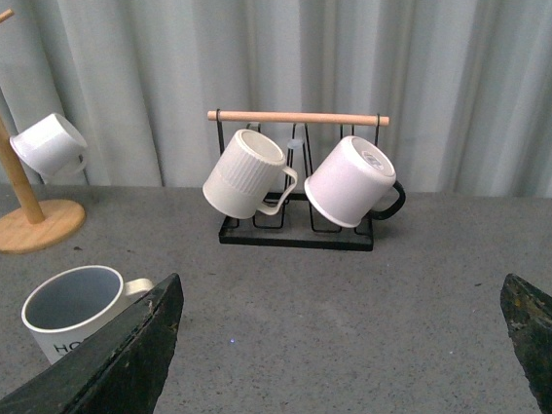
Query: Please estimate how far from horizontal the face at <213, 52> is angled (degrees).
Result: about 89°
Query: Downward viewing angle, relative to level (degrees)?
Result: about 32°
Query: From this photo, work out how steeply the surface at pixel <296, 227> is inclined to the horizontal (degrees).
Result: about 1°
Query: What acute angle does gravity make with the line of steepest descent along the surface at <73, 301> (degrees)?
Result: about 12°
